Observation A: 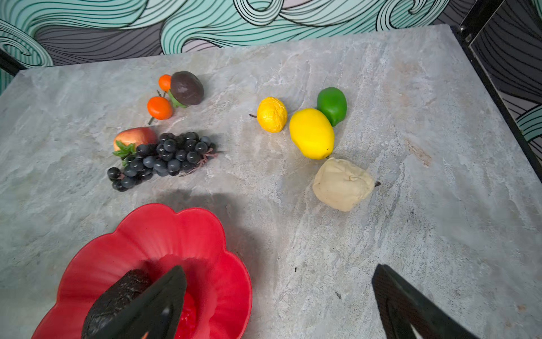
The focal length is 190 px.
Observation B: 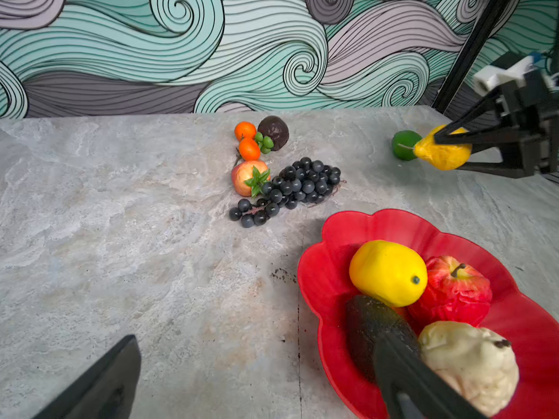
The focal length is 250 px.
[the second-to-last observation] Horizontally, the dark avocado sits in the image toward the left.
